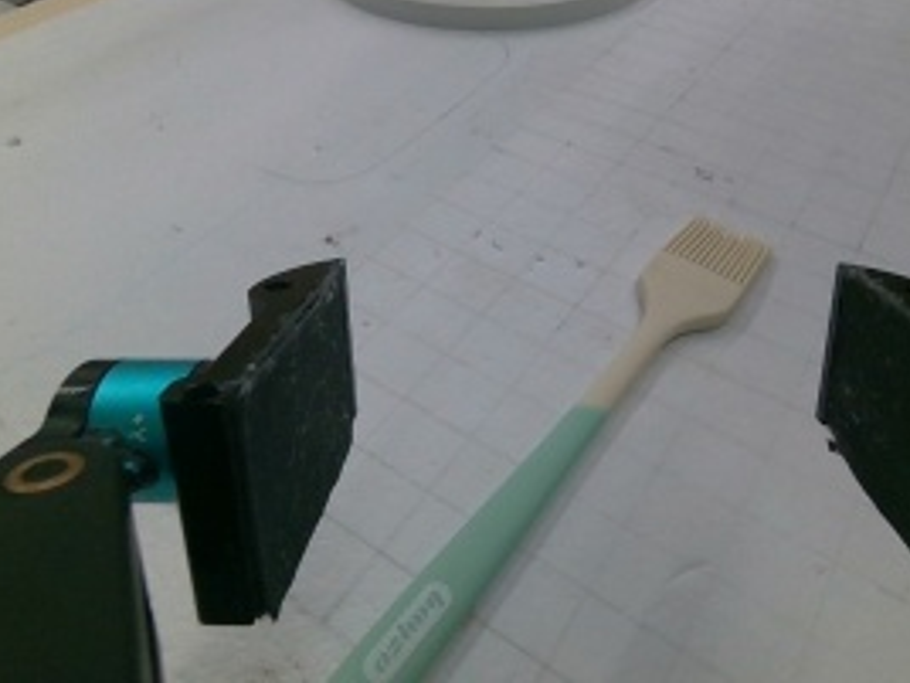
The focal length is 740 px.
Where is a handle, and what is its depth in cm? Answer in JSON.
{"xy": [460, 589], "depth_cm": 17.2}
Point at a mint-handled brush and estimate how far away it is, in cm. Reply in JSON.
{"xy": [697, 276], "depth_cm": 24.0}
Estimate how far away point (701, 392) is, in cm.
21.6
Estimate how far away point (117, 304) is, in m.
0.24
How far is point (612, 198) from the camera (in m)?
0.28
